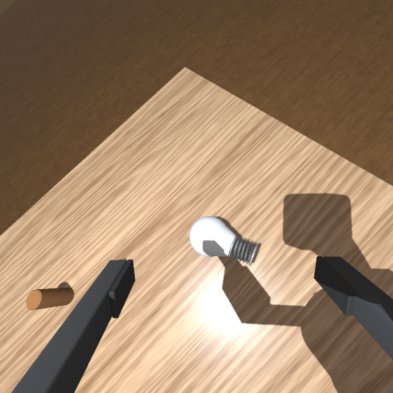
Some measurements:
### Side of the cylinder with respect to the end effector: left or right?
Left

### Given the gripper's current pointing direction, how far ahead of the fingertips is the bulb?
121 mm

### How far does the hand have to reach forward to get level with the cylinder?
131 mm

